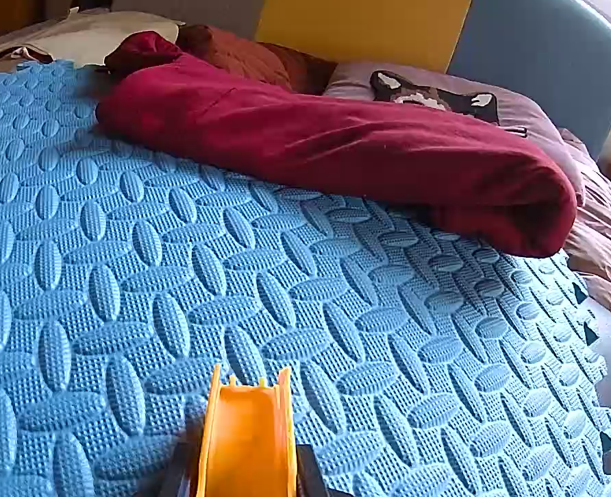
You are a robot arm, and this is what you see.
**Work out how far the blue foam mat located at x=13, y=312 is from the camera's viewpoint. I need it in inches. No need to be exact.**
It's 5 in away.

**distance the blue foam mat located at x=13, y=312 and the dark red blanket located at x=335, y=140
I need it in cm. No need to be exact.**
Roughly 19 cm in a straight line.

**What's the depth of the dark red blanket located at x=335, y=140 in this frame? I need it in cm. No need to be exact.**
Its depth is about 25 cm.

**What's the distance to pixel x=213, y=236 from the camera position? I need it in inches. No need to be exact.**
About 8 in.

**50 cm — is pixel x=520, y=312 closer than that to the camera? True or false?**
true

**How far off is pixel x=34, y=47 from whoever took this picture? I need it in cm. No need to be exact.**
Its depth is about 43 cm.

